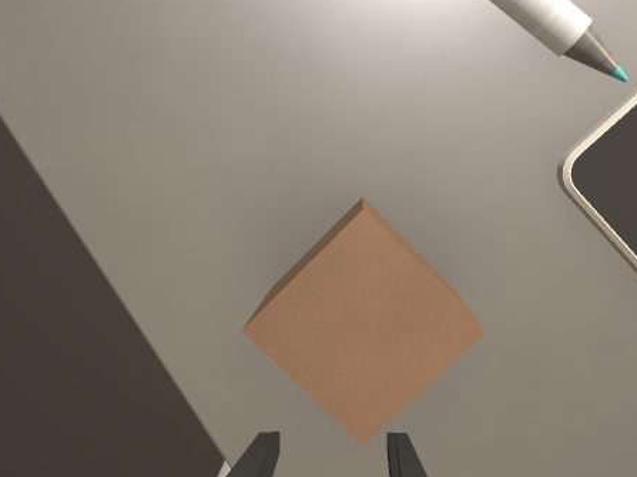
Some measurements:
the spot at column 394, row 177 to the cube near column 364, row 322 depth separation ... 0.039 m.
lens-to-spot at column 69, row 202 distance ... 0.182 m.
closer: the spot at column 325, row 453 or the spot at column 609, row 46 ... The spot at column 609, row 46.
